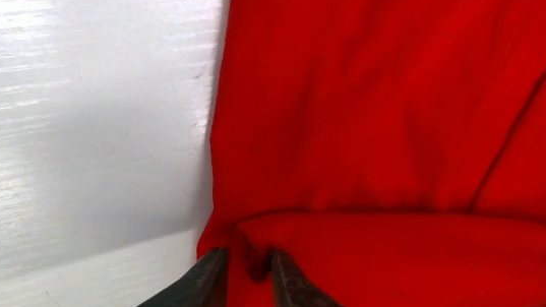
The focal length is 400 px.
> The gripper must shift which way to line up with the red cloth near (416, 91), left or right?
I'd say right.
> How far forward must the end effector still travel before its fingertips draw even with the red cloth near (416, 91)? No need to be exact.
Approx. 6cm.
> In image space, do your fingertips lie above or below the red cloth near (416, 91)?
In the picture, the fingertips are below the red cloth near (416, 91).
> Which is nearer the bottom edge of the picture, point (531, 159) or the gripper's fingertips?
The gripper's fingertips are nearer the bottom of the picture than point (531, 159).
